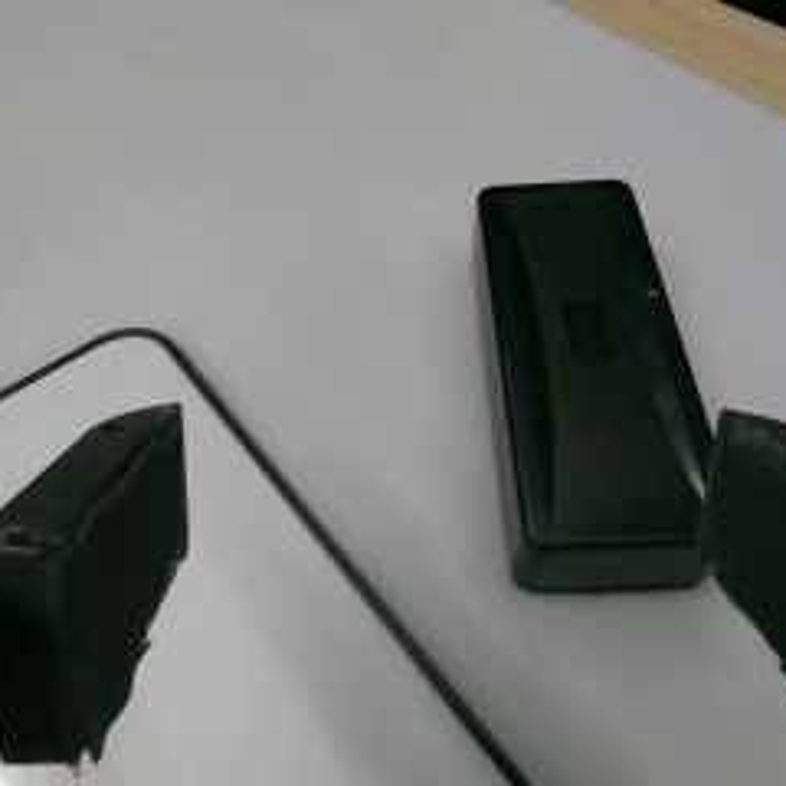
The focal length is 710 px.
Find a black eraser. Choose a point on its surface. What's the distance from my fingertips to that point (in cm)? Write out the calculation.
Where the fingertips would meet: pixel (428, 434), depth ≈ 11.2 cm
Black eraser: pixel (600, 430), depth ≈ 17.2 cm
Forward = object depth − fingertip depth = 17.2 − 11.2 = 6.0 cm
Right of the fingertips ≈ 4.7 cm
Down from the fingertips ≈ 0.3 cm
Distance = √(forward² + right² + down²) = √(6.0² + 4.7² + 0.3²) = 7.6 cm
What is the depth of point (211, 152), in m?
0.295
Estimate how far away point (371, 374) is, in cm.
22.1
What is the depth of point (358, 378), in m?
0.221
